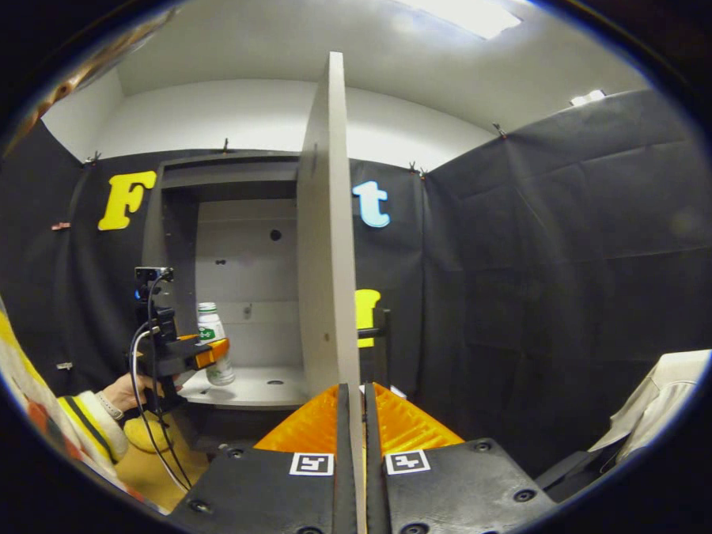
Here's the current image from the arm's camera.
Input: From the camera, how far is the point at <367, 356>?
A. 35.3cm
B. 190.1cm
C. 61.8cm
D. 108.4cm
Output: D. 108.4cm
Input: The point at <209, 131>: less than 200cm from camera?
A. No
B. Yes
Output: B. Yes
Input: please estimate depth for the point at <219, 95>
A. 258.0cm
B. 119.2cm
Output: B. 119.2cm
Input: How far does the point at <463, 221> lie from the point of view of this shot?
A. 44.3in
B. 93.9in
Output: A. 44.3in
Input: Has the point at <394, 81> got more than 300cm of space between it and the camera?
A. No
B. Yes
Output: A. No
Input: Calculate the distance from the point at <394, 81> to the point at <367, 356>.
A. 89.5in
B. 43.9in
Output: A. 89.5in
